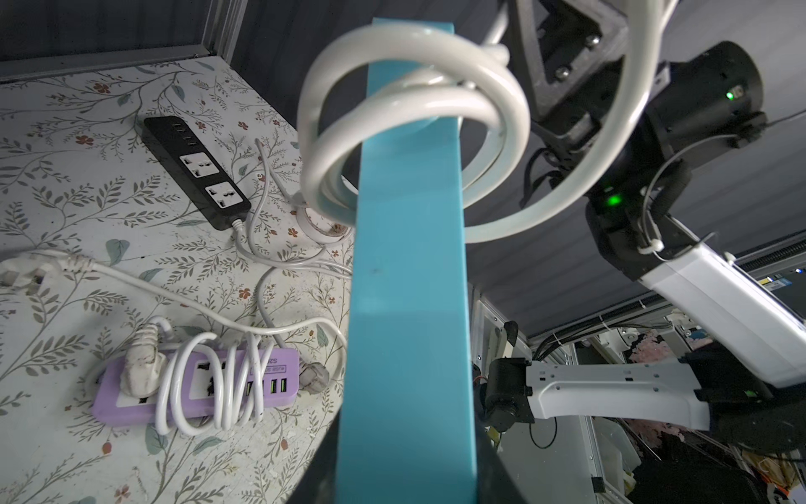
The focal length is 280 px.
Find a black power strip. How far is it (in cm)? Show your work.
Position in the image: (177, 148)
Endpoints: (177, 183), (211, 156)
Size in the image = √((211 - 177)² + (183 - 156)²) = 43 px
Physical size ≈ 5.6 cm
Distance from the camera = focal length · physical size / size in the image = 280 · 5.6 / 43 = 36.5 cm
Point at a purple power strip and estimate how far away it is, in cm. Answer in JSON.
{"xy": [119, 410], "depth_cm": 23.2}
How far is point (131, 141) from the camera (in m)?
0.370
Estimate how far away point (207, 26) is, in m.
0.538
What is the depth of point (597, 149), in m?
0.092
